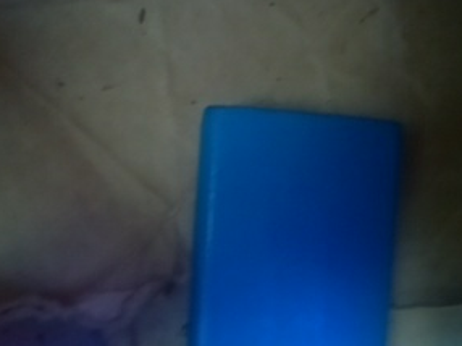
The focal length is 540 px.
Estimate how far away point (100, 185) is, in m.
0.095
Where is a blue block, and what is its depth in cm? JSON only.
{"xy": [298, 186], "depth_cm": 7.7}
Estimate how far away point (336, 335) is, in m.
0.078
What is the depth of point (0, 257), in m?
0.092
